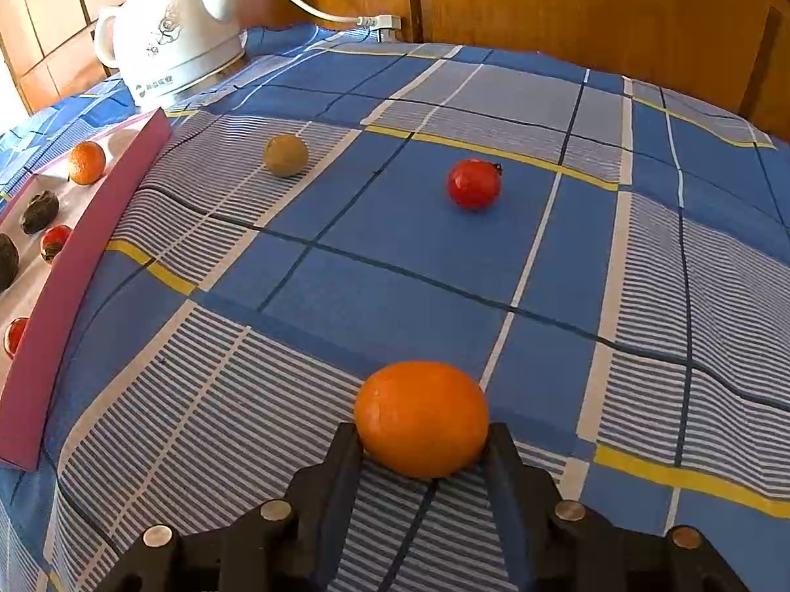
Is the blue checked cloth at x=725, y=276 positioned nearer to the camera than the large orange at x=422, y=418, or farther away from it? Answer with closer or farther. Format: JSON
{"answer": "farther"}

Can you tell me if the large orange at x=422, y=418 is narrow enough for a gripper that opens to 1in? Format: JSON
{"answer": false}

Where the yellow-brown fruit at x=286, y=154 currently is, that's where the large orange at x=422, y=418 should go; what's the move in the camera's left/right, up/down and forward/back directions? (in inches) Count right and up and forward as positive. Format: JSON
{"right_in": -3.0, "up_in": 4.7, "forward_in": 3.7}

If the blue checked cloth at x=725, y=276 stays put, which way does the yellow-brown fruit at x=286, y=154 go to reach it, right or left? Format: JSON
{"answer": "right"}

